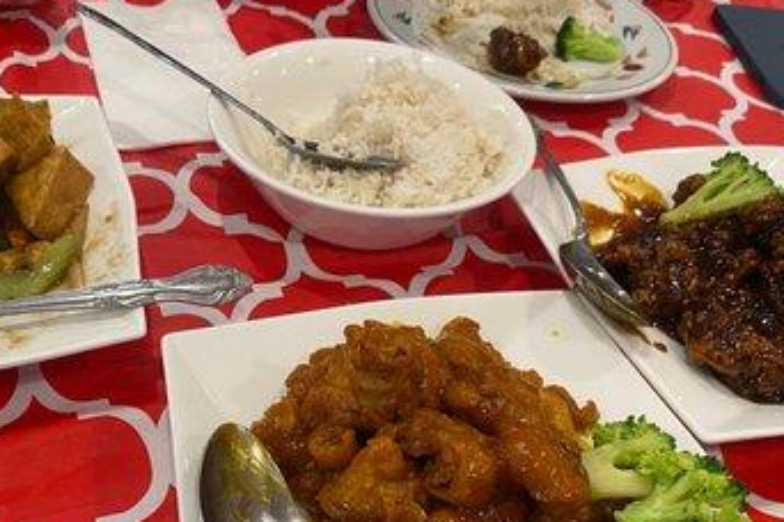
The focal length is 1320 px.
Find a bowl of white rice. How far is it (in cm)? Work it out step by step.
Pixel: (374, 122)
Edge pixels: (209, 115), (532, 161)
Apparent span = sqrt((532 - 209)**2 + (161 - 115)**2) = 326 px
Actual span ~ 16.6 cm
Distance from the camera = focal length * actual span / apparent span = 1320 * 16.6 / 326 = 67.2 cm
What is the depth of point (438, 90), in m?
0.696
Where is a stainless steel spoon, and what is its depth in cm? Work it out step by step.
Pixel: (248, 111)
Edge pixels: (76, 10), (395, 170)
Apparent span = sqrt((395 - 76)**2 + (170 - 10)**2) = 357 px
Actual span ~ 17.8 cm
Distance from the camera = focal length * actual span / apparent span = 1320 * 17.8 / 357 = 65.8 cm
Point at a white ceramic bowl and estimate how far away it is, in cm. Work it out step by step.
Pixel: (319, 95)
Edge pixels: (209, 106), (528, 168)
Apparent span = sqrt((528 - 209)**2 + (168 - 106)**2) = 325 px
Actual span ~ 16.9 cm
Distance from the camera = focal length * actual span / apparent span = 1320 * 16.9 / 325 = 68.6 cm
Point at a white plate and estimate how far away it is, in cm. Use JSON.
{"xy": [626, 24], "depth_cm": 83.3}
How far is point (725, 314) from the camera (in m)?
0.596
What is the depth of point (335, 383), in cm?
51.9
